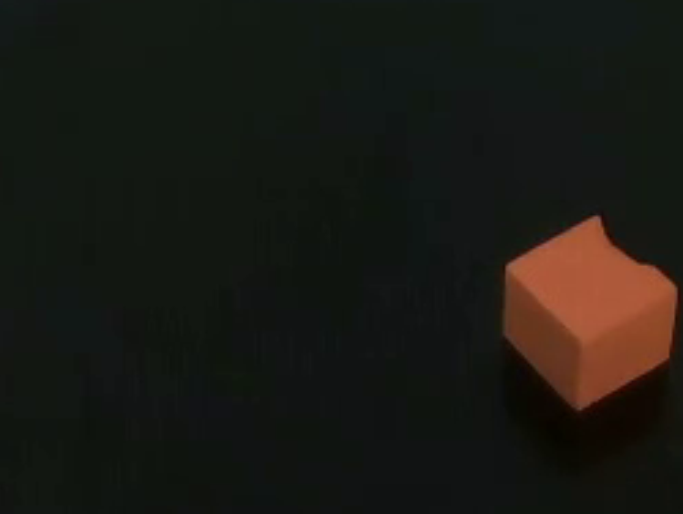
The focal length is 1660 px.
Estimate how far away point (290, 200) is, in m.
0.616
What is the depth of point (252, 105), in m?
0.657
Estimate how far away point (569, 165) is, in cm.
61.3
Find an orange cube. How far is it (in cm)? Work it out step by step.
Location: (586, 310)
Edges: (530, 253), (648, 371)
Span in pixels = √((648 - 530)² + (371 - 253)²) = 167 px
Actual span ≈ 5.3 cm
Depth = focal length · actual span / span in pixels = 1660 · 5.3 / 167 = 52.7 cm
